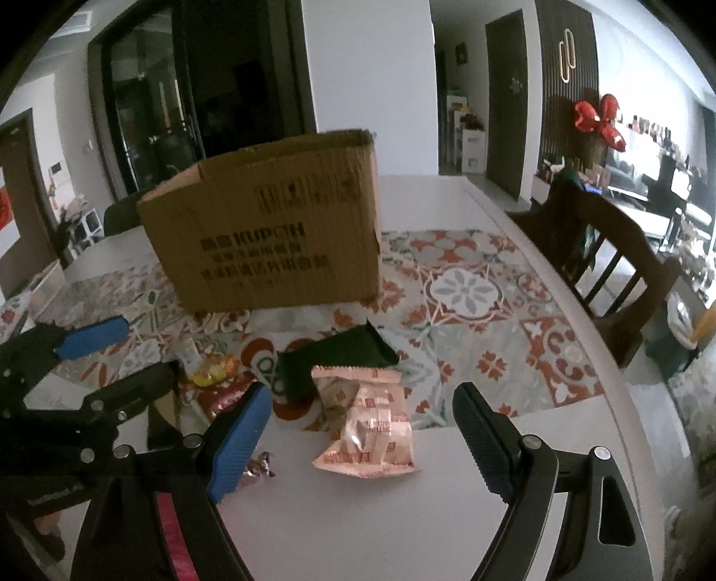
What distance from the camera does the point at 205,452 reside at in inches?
2.63

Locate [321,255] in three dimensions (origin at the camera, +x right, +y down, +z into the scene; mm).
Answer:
(-36, -46, 235)

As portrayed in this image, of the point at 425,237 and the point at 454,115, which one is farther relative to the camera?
the point at 454,115

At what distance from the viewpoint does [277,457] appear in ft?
0.541

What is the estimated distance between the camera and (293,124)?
1206 millimetres

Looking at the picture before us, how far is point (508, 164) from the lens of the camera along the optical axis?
2.336 m

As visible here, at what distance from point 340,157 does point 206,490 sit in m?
0.201

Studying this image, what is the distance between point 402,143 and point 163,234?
1284mm

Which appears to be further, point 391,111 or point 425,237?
point 391,111

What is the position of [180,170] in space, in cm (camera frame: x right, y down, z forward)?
(-116.1, -87.3, 131.3)

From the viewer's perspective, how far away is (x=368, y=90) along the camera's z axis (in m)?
0.993

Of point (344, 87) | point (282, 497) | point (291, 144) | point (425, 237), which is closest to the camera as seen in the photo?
point (282, 497)

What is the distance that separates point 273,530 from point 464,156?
11.924 feet

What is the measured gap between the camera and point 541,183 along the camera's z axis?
1722mm

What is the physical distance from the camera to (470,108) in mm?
2782

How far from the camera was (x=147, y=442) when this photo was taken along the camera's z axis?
0.159m

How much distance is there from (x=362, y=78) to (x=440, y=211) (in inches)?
41.25
